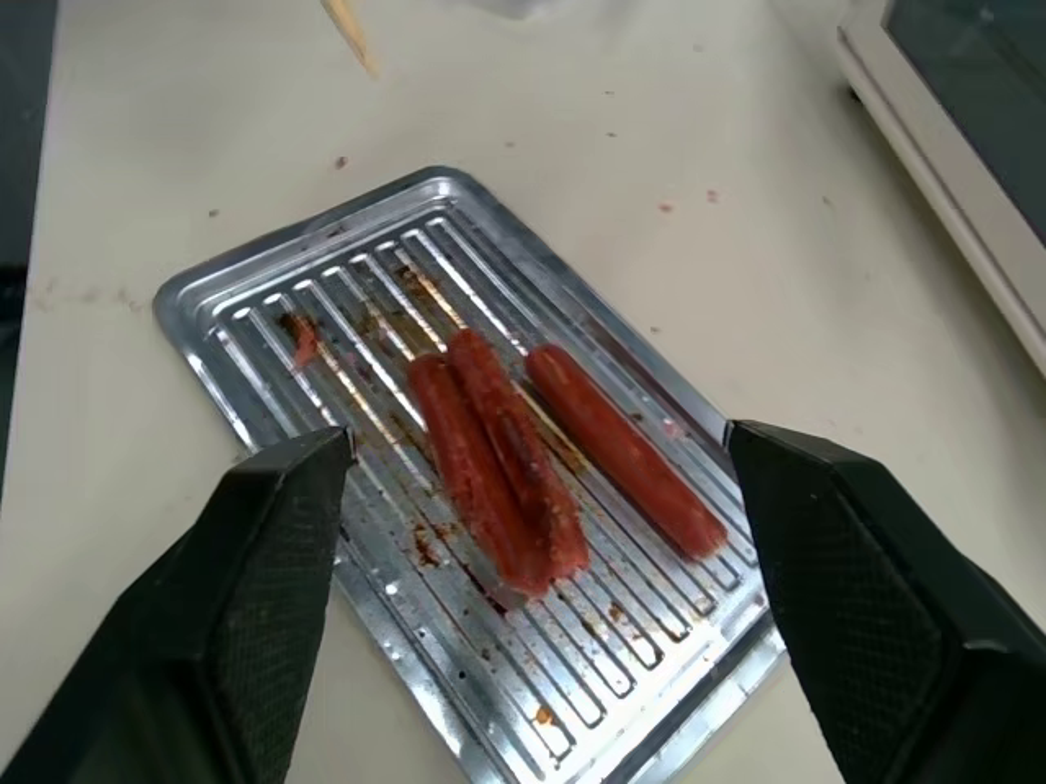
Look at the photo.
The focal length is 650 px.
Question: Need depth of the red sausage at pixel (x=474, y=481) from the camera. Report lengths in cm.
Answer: About 21 centimetres

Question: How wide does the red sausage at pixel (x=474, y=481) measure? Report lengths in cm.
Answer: About 2 centimetres

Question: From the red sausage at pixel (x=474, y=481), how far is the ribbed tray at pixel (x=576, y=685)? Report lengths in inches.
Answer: About 3 inches

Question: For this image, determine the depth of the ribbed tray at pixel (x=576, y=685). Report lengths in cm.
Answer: About 19 centimetres

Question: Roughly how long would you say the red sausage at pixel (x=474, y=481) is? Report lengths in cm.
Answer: About 9 centimetres

